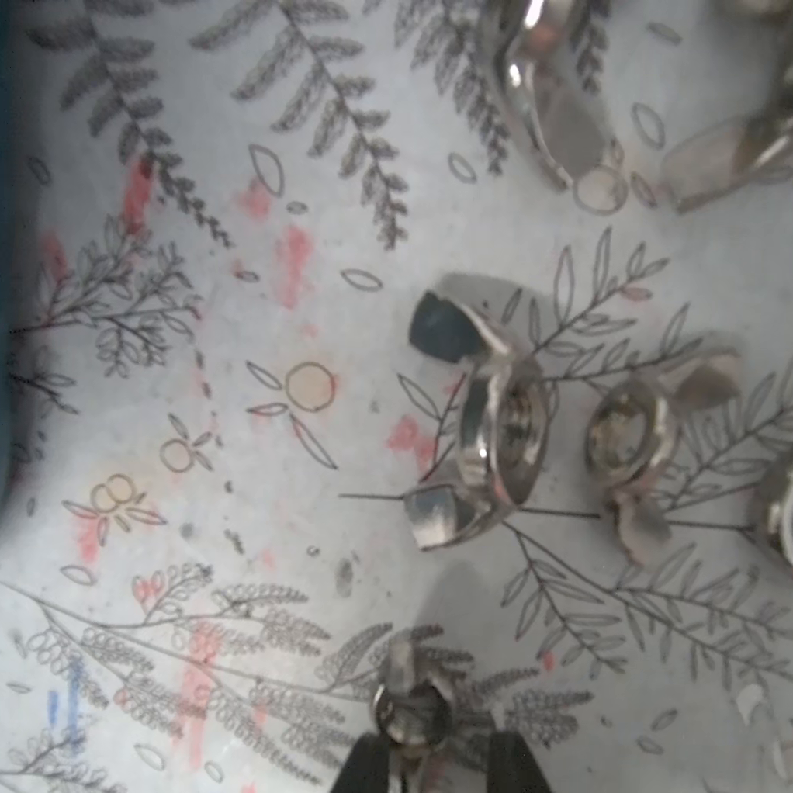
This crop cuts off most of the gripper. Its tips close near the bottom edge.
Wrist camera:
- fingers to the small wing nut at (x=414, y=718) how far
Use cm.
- About 0.9 centimeters.
